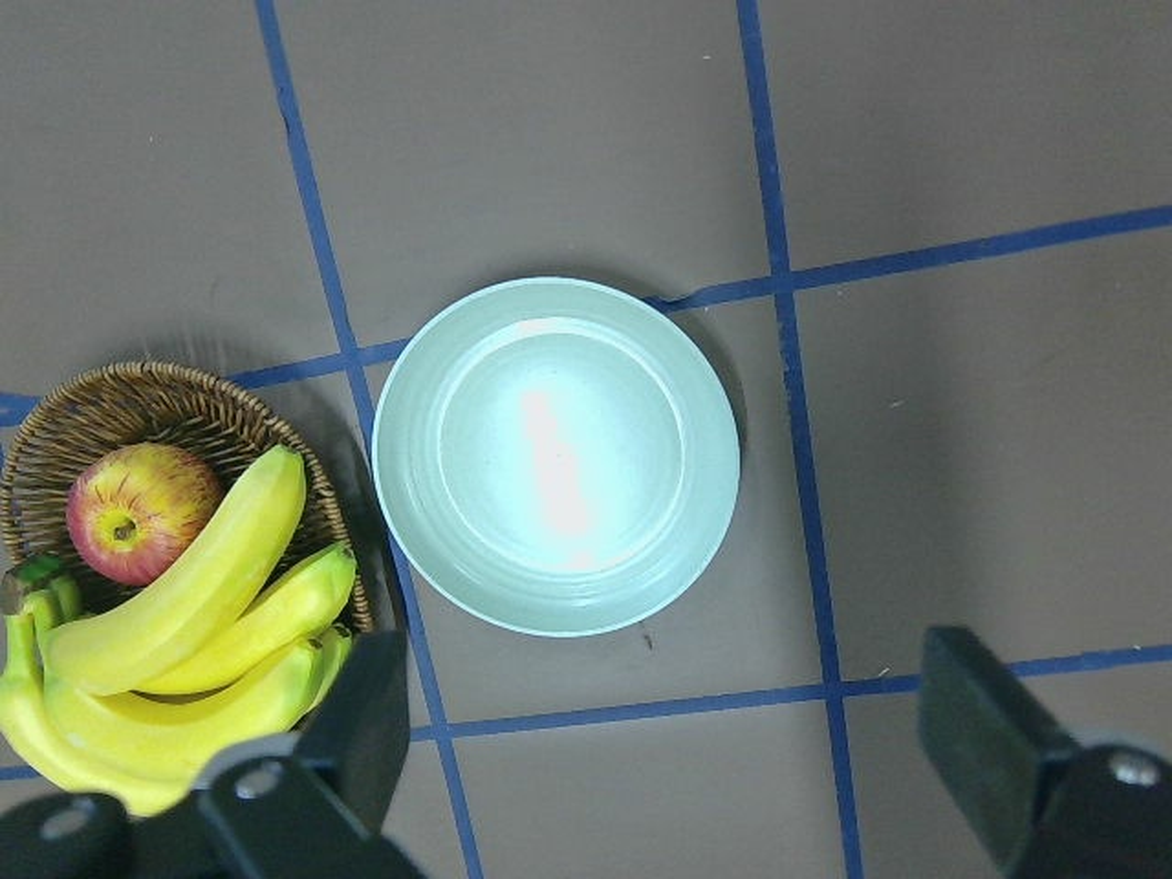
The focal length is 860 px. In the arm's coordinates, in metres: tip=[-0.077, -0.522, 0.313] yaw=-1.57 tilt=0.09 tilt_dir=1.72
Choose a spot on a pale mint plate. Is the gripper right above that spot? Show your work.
Pale mint plate: pixel (555, 453)
Going straight down, the gripper lands at: (684, 387)
Error right in the picture ≈ -0.070 m
Error up in the picture ≈ -0.038 m
Picture right, in the arm's axes = (cos(yaw), sin(yaw)) = (cos(-1.57), sin(-1.57)) = (0.001, -1.000)
Picture up, in the arm's axes = (-sin(yaw), cos(yaw)) = (1.000, 0.001)
Move = error right · picture right + error up · picture up = -0.070 · (0.001, -1.000) + (-0.038) · (1.000, 0.001) = (-0.038, 0.070) m
Goal = tip + move = (-0.077, -0.522) + (-0.038, 0.070) = (-0.115, -0.452) m
Length of the move = √((-0.038)² + 0.070²) = 0.080 m
Lined up (within 0.02 m)? 0.080 ≥ 0.02, so no
